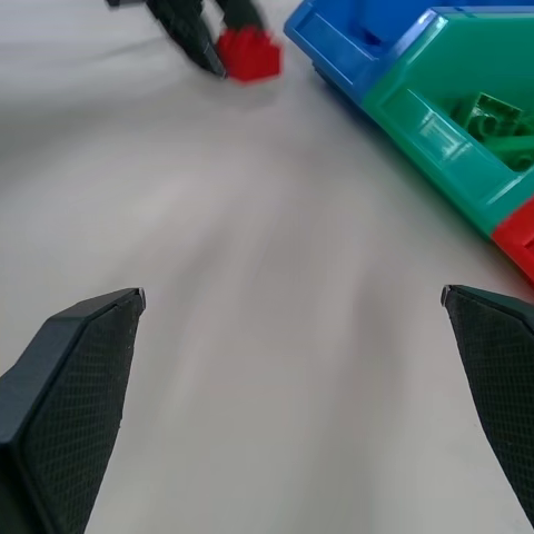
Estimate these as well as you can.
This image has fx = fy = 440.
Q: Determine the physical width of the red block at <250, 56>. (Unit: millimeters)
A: 45 mm
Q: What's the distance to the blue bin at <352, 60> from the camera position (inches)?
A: 11.0 in
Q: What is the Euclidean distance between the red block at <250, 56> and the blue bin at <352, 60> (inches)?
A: 2.8 in
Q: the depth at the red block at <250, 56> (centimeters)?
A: 30.4 cm
